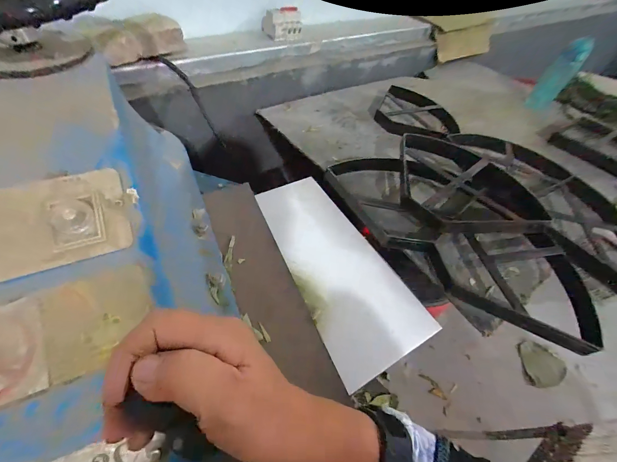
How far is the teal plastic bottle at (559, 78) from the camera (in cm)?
96.3
